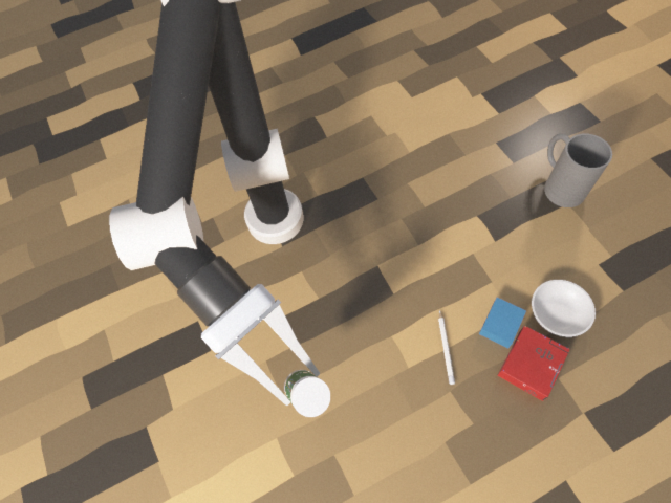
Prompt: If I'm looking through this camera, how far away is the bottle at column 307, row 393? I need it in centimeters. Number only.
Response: 57

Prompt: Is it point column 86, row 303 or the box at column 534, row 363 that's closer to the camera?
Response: box at column 534, row 363

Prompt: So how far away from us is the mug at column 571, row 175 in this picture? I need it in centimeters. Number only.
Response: 84

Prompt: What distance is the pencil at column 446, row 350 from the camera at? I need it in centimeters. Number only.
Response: 80

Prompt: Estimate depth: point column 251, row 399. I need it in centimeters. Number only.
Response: 79

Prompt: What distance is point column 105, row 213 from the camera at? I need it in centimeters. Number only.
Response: 97

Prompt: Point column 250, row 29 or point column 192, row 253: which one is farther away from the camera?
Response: point column 250, row 29

